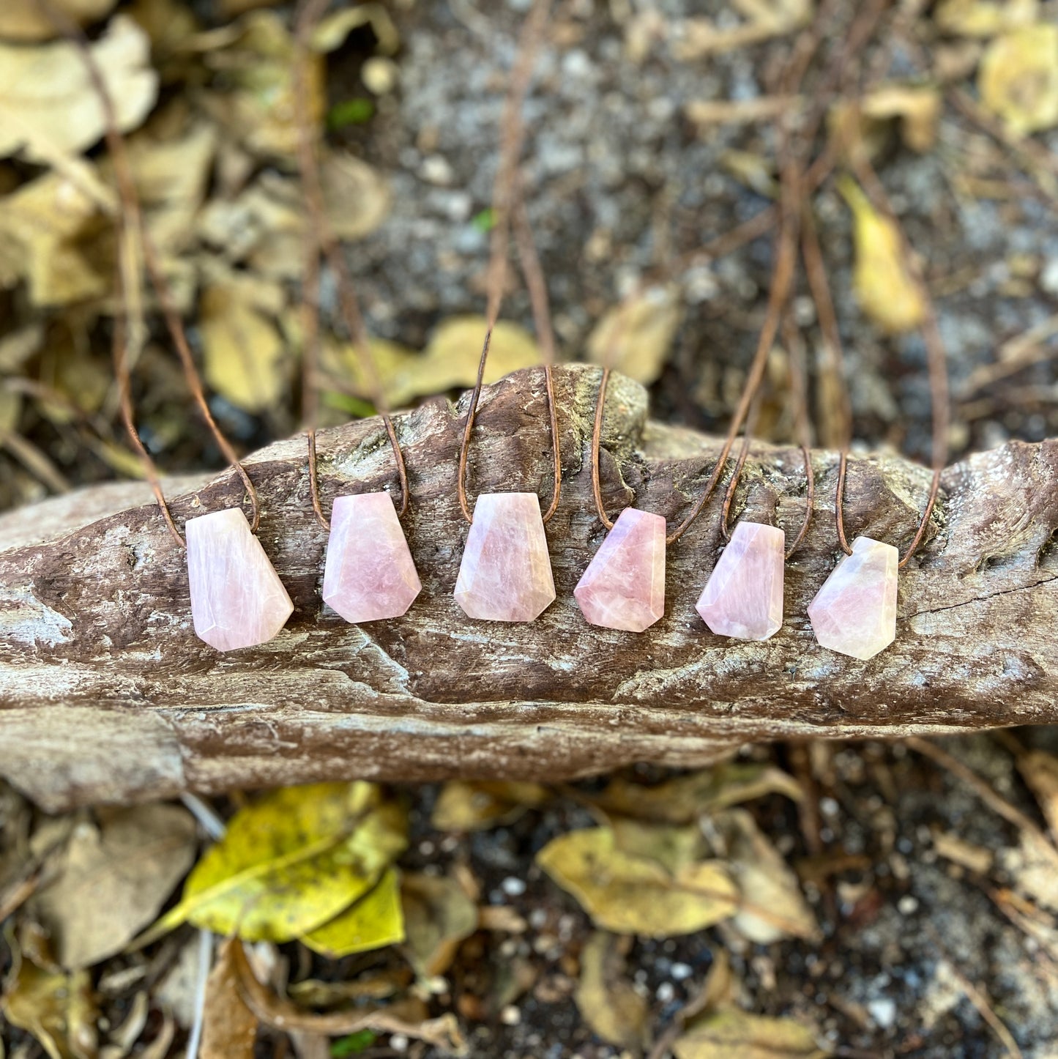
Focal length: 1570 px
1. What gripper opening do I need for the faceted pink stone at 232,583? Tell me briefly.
The faceted pink stone at 232,583 has a width of 1.9 centimeters.
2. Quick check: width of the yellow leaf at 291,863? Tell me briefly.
The yellow leaf at 291,863 has a width of 3.4 centimeters.
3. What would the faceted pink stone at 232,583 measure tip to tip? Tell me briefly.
The overall length of the faceted pink stone at 232,583 works out to 2.9 centimeters.
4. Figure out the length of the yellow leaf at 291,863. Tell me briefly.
Physically, the yellow leaf at 291,863 is about 7.2 centimeters in length.
